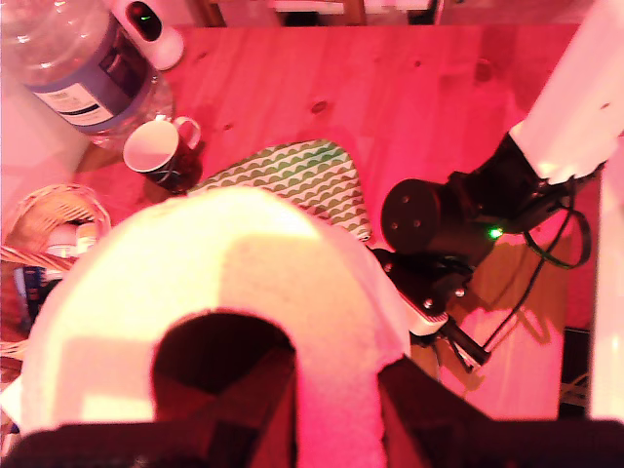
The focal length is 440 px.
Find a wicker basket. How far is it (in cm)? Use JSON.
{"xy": [55, 205], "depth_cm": 57.8}
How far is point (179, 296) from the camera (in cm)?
10.2
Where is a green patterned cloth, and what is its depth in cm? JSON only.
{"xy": [313, 175], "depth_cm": 58.1}
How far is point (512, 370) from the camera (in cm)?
46.3
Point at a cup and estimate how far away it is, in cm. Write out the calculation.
Position in the image: (157, 151)
Edge pixels: (161, 120), (163, 188)
Apparent span = √((163 − 161)² + (188 − 120)²) = 68 px
Actual span ≈ 9.3 cm
Distance from the camera = focal length × actual span ÷ apparent span = 440 × 9.3 ÷ 68 = 60.2 cm
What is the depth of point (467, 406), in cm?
8.4
